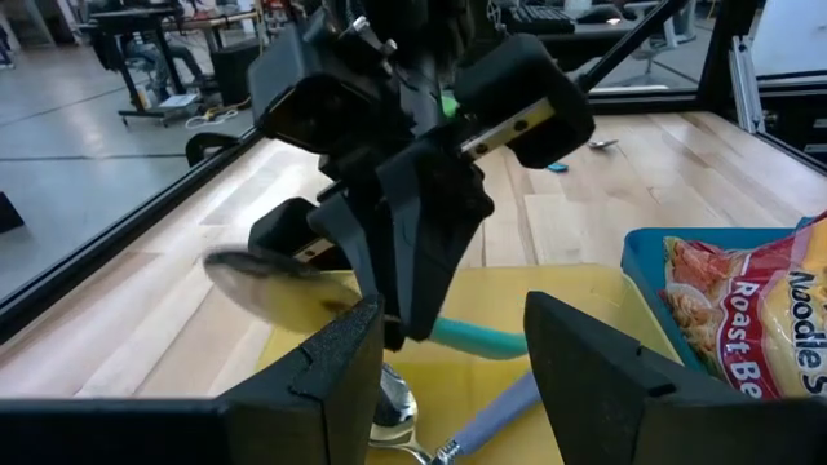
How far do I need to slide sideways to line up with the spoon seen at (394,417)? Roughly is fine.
2 cm left

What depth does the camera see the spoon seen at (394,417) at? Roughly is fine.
21 cm

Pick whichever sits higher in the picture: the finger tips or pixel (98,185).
pixel (98,185)

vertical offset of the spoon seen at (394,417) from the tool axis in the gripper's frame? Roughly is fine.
10 cm down

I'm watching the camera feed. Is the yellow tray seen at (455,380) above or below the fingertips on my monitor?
below

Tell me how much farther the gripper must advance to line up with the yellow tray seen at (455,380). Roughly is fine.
12 cm

